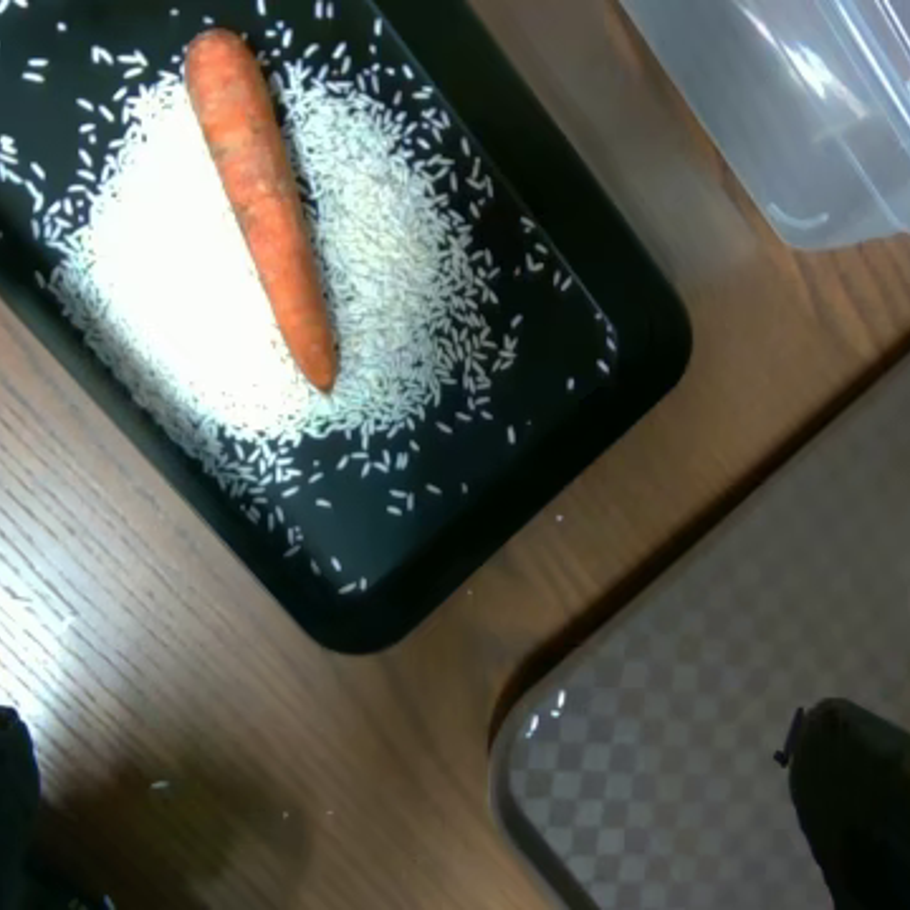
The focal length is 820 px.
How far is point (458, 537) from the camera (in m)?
0.329
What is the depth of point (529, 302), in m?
0.336
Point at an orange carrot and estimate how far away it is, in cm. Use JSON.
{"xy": [231, 99], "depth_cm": 28.0}
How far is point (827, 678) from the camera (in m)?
0.381
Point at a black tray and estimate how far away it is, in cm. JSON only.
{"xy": [612, 317], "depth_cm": 34.2}
